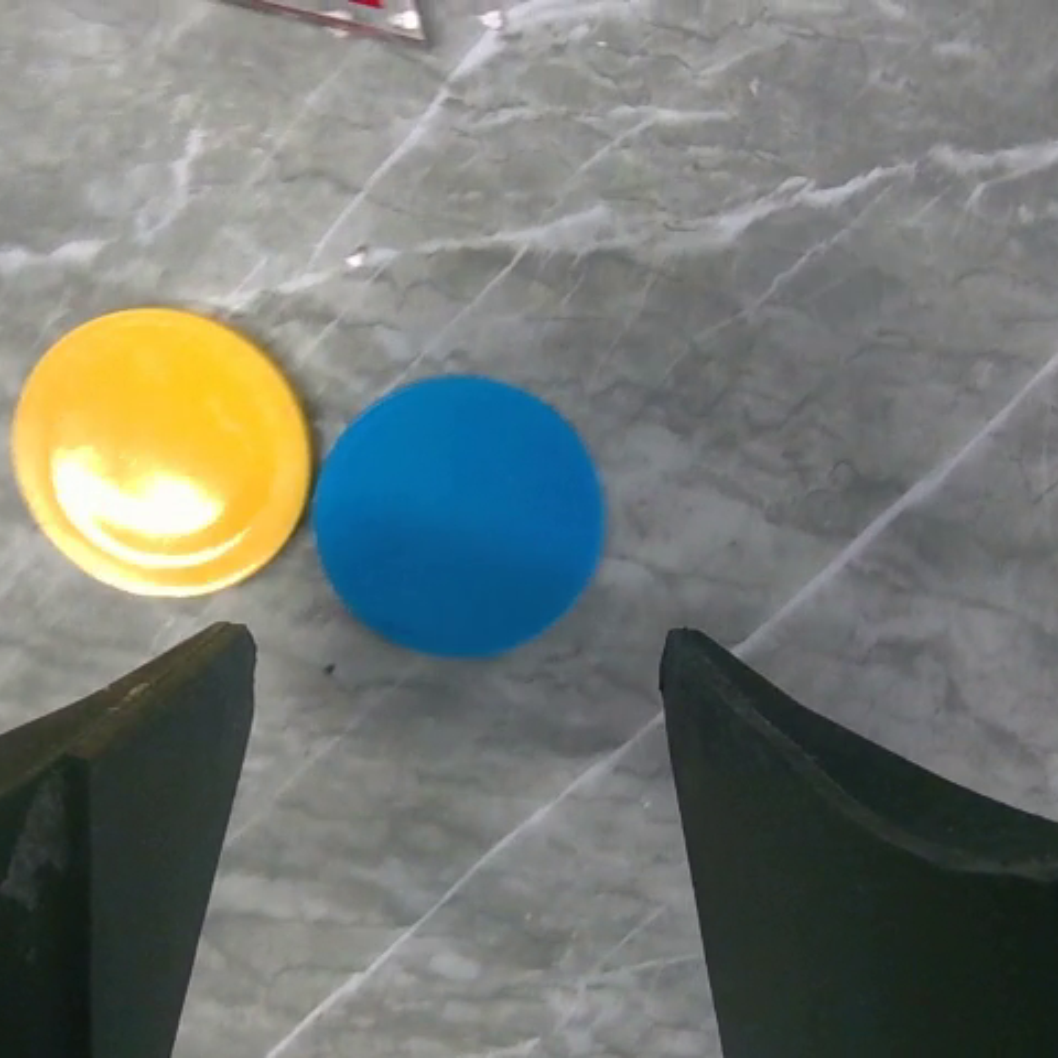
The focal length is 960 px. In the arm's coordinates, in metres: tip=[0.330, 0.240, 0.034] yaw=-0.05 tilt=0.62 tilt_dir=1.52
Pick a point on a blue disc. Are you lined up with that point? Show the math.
Blue disc: at (455, 483)
Going straight down, the gripper lands at: (457, 600)
Offset right in the image ≈ 0.000 m
Offset up in the image ≈ 0.021 m
Image right, in the arm's axes = (cos(yaw), sin(yaw)) = (cos(-0.05), sin(-0.05)) = (0.999, -0.050)
Image up, in the arm's axes = (-sin(yaw), cos(yaw)) = (0.050, 0.999)
Move = offset right · image right + offset up · image up = 0.000 · (0.999, -0.050) + 0.021 · (0.050, 0.999) = (0.001, 0.021) m
Target = tip + move = (0.330, 0.240) + (0.001, 0.021) = (0.331, 0.261) m
Distance to move = √(0.001² + 0.021²) = 0.021 m
Lined up (within 0.02 m)? 0.021 ≥ 0.02, so no
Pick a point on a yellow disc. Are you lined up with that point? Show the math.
Yellow disc: at (157, 430)
Going straight down, the gripper lands at: (457, 600)
Offset right in the image ≈ -0.050 m
Offset up in the image ≈ 0.031 m
Image right, in the arm's axes = (cos(yaw), sin(yaw)) = (cos(-0.05), sin(-0.05)) = (0.999, -0.050)
Image up, in the arm's axes = (-sin(yaw), cos(yaw)) = (0.050, 0.999)
Move = offset right · image right + offset up · image up = -0.050 · (0.999, -0.050) + 0.031 · (0.050, 0.999) = (-0.048, 0.033) m
Target = tip + move = (0.330, 0.240) + (-0.048, 0.033) = (0.282, 0.273) m
Distance to move = √((-0.048)² + 0.033²) = 0.058 m
Lined up (within 0.02 m)? 0.058 ≥ 0.02, so no
